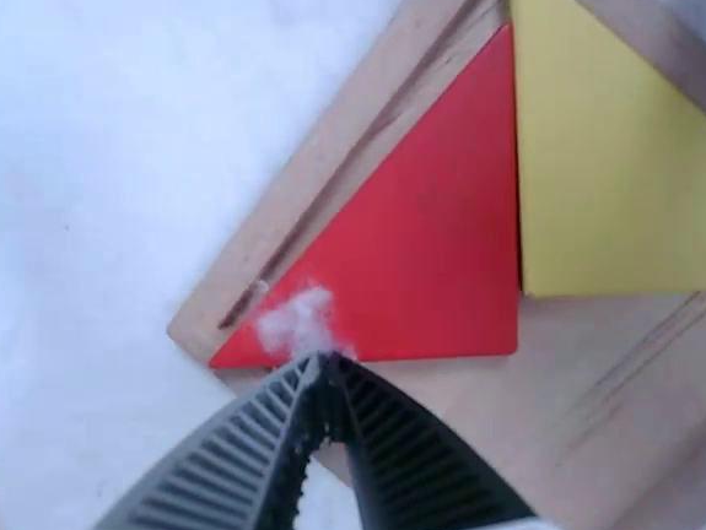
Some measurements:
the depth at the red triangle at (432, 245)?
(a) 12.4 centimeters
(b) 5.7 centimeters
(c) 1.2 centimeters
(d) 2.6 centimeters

a

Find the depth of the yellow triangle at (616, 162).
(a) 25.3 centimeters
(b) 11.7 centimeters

b

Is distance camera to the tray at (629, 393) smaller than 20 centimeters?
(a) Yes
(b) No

a

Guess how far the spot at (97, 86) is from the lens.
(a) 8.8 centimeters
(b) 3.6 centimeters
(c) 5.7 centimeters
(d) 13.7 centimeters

d

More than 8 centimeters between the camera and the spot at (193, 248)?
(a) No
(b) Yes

b

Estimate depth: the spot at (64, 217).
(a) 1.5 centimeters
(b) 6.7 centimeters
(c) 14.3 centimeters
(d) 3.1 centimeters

c

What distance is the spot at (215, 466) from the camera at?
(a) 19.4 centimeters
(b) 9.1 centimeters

b

